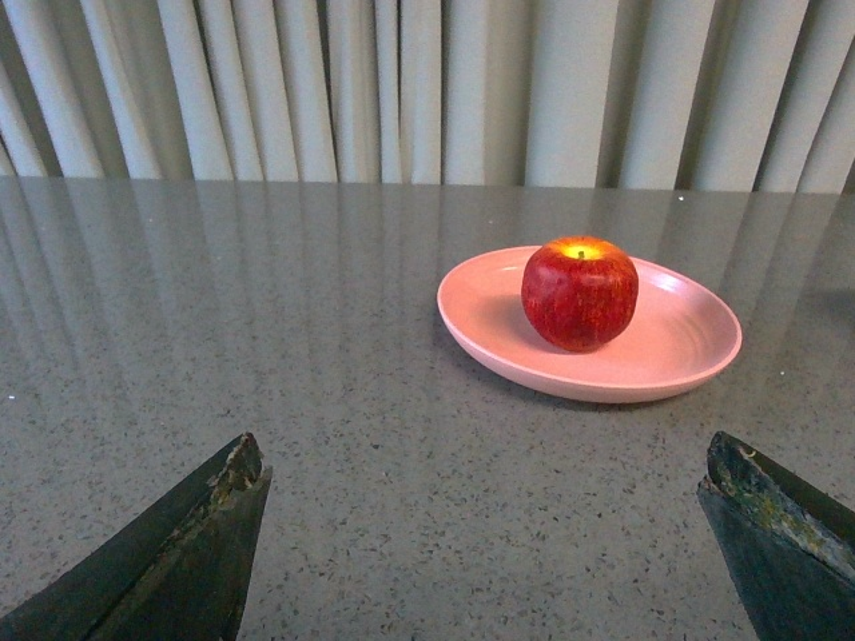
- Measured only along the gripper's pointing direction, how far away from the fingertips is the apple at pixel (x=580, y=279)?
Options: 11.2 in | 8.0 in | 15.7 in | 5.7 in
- 8.0 in
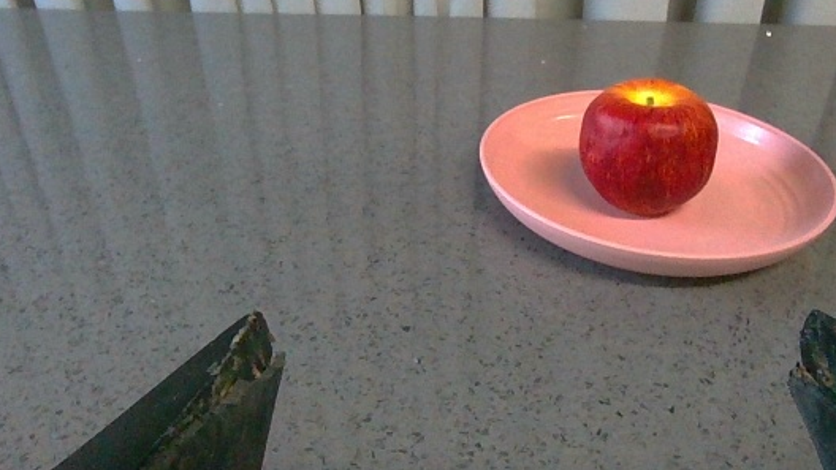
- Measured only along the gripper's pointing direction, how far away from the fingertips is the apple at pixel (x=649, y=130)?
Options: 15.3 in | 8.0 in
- 8.0 in
